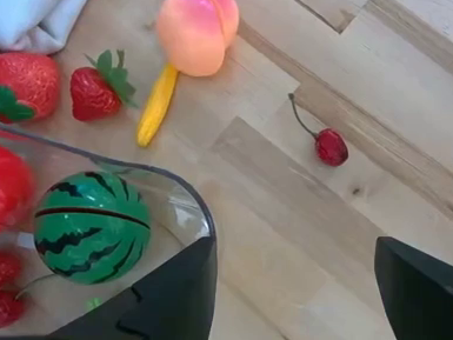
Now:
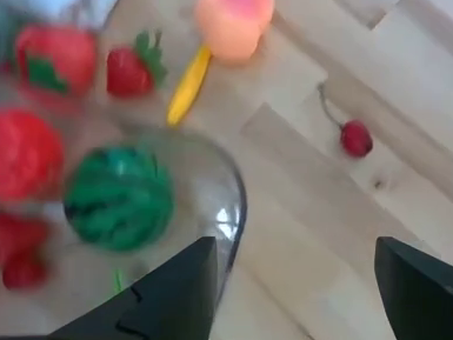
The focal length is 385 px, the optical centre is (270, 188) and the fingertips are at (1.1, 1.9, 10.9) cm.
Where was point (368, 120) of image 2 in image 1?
[343, 127]
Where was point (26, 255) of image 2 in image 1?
[1, 291]
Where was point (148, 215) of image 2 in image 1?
[124, 244]
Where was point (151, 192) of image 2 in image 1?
[124, 220]
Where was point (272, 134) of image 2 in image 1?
[245, 148]
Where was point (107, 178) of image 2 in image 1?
[78, 209]
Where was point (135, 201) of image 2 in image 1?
[109, 231]
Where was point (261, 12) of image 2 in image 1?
[225, 26]
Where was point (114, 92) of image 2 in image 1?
[81, 115]
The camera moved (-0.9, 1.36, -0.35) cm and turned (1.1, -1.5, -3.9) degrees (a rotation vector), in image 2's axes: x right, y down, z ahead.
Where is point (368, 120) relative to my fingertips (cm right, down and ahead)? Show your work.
Match in image 1: (343, 127)
Lens distortion: small
Without the rotation = (343, 127) rotated by (-1.1, 1.5, 3.9) degrees = (357, 140)
Shift in y = 140 - 120 = 20 px
Pixels from centre = 140 - 188 = -48 px
Depth = (focal length * move down - pixels from centre * move ahead) / shift = (385 * 1.36 - (-48) * (-0.35)) / 20 = (523.6 - 16.8) / 20 = 506.8 / 20 = 25.3 cm
Right of the camera = (x - centre x) * depth / focal length = (368 - 270) * 25.3 / 385 = 6.4 cm
Down from the camera = (y - centre y) * depth / focal length = (120 - 188) * 25.3 / 385 = -4.5 cm
Offset = (right, down, depth) - fingertips = (6.4, -4.5, 25.3) - (1.1, 1.9, 10.9) = (5.3, -6.4, 14.4) cm
If I closed now, would that point be between the fingertips? no
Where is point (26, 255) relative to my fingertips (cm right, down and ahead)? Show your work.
Match in image 1: (1, 291)
Lens distortion: small
Without the rotation = (1, 291) rotated by (-1.1, 1.5, 3.9) degrees = (8, 279)
Shift in y = 279 - 255 = 24 px
Pixels from centre = 279 - 188 = 91 px
Depth = (focal length * move down - pixels from centre * move ahead) / shift = (385 * 1.36 - 91 * (-0.35)) / 24 = (523.6 - (-31.85)) / 24 = 555.45 / 24 = 23.1 cm
Right of the camera ≈ -14.8 cm
Down from the camera ≈ 4.1 cm
Offset = (right, down, depth) - fingertips = (-14.8, 4.1, 23.1) - (1.1, 1.9, 10.9) = (-15.9, 2.2, 12.2) cm
If I closed now, would that point be between the fingertips? no
